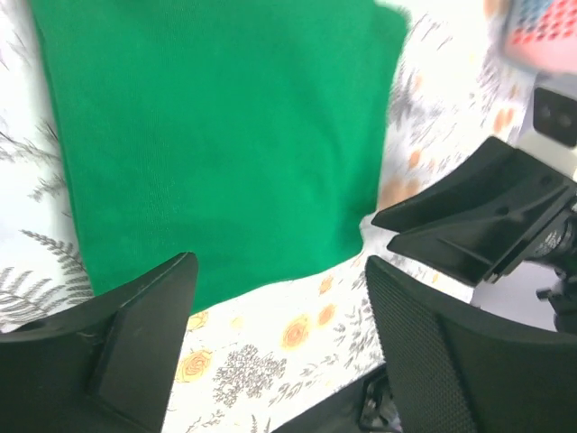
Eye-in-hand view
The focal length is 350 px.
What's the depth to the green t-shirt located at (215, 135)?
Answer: 20.0 cm
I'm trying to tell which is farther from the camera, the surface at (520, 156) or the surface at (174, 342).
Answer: the surface at (520, 156)
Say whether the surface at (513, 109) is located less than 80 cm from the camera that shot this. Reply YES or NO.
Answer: YES
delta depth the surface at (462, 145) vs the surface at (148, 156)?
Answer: 27.9 cm
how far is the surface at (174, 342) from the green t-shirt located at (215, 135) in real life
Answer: 11.9 cm
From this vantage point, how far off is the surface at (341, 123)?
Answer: 25.2 cm
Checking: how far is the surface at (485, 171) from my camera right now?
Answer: 27.7 cm
